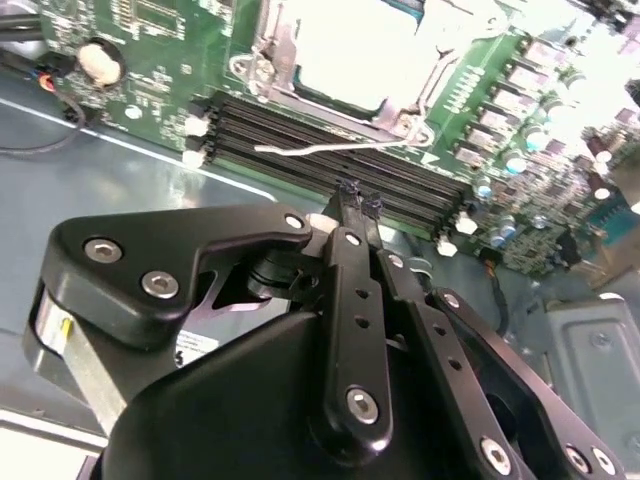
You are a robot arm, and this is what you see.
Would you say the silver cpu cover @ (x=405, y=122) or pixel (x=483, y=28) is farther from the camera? The silver cpu cover @ (x=405, y=122)
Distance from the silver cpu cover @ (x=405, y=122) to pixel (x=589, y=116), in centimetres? About 8.0 cm
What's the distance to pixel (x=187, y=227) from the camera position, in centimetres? About 8.9 cm
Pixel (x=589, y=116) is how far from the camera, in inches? About 6.8 in
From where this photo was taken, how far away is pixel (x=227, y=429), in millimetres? About 57 mm
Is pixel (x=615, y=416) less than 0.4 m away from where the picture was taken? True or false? True
